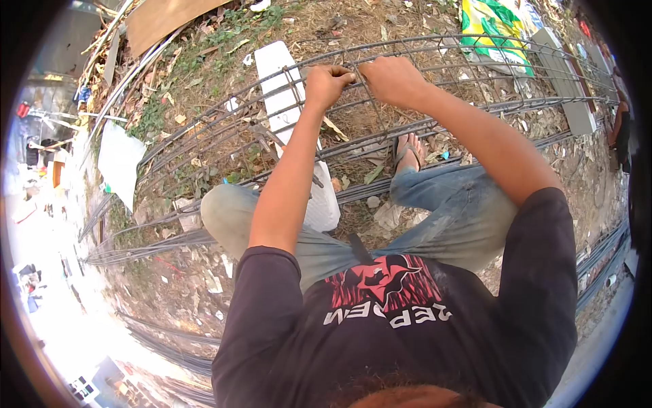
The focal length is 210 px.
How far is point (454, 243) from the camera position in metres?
0.31

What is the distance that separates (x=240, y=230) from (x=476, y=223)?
1.331 ft

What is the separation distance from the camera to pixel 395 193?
0.64 meters

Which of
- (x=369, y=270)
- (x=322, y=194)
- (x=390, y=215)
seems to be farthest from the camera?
(x=390, y=215)

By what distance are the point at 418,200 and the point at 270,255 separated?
1.303ft

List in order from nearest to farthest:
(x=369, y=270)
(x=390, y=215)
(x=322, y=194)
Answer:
1. (x=369, y=270)
2. (x=322, y=194)
3. (x=390, y=215)

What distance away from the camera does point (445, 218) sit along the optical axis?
33.9 cm

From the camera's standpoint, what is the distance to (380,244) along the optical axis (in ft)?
2.43

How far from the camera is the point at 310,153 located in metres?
0.35

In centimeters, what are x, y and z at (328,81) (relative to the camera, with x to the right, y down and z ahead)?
(0.6, -22.1, 34.5)

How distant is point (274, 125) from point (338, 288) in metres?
0.43

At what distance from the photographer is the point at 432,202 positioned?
1.425 ft

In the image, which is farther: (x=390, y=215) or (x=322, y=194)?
(x=390, y=215)

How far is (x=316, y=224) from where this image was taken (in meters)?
0.55

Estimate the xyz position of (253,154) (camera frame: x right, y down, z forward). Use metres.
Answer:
(-0.269, -0.176, 0.741)

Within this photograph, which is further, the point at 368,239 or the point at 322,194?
the point at 368,239

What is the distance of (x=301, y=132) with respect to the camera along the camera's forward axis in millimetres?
339

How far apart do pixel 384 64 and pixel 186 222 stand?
979 millimetres

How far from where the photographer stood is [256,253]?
11.21 inches

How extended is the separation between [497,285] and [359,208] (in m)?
0.56

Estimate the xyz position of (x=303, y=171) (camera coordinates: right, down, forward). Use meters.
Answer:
(-0.035, -0.048, 0.339)

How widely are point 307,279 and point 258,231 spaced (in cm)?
18.0
